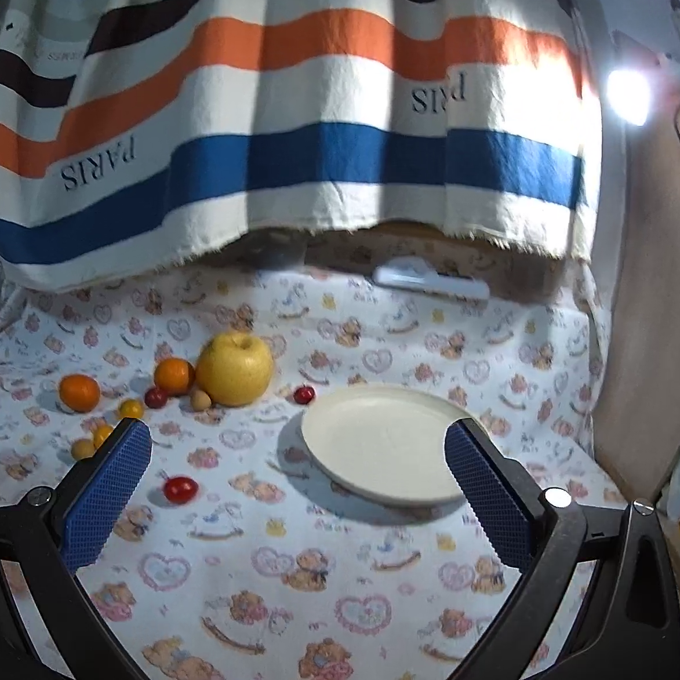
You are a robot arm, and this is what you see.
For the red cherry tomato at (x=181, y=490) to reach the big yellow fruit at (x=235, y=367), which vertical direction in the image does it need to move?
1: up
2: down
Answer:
1: up
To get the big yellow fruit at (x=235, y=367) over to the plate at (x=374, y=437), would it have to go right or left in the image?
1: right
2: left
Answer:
1: right
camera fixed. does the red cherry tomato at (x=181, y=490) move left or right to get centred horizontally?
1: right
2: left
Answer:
1: right
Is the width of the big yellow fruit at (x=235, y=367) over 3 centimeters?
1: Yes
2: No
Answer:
1: Yes
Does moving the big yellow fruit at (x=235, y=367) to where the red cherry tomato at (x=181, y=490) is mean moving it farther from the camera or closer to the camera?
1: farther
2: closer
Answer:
2: closer
